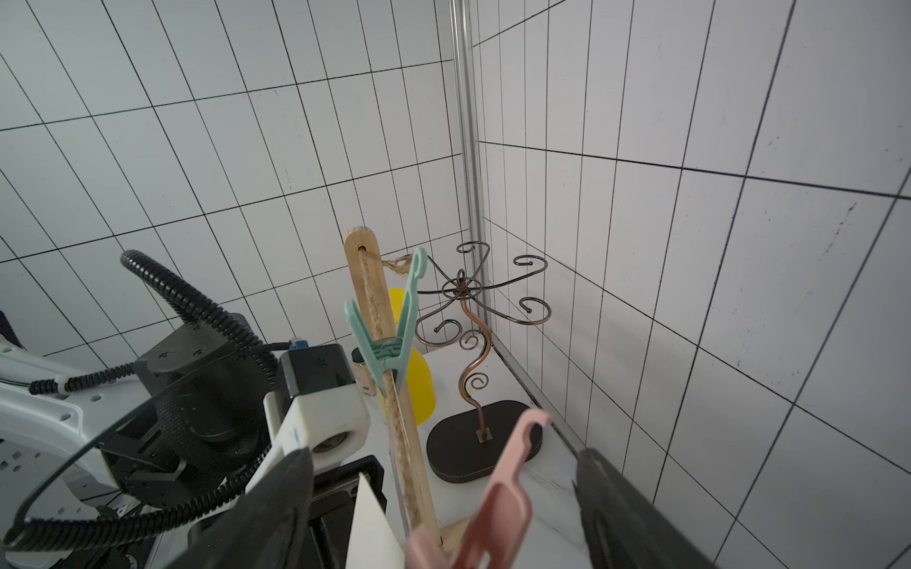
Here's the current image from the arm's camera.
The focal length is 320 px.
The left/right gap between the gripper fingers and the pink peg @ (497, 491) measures 14 mm right.
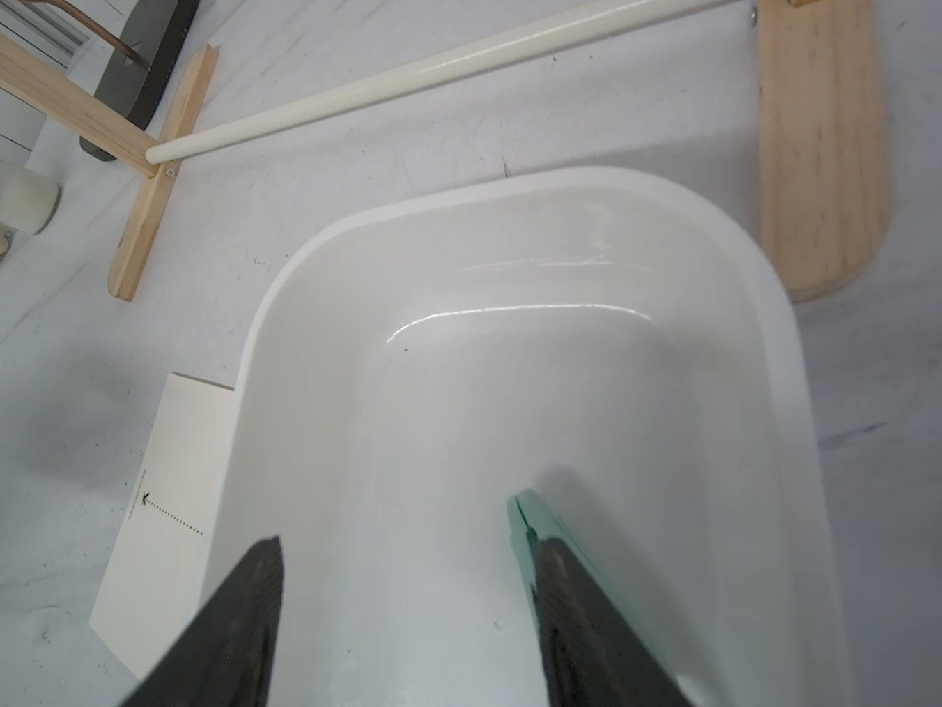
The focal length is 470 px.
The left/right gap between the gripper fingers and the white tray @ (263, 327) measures 56 mm left.
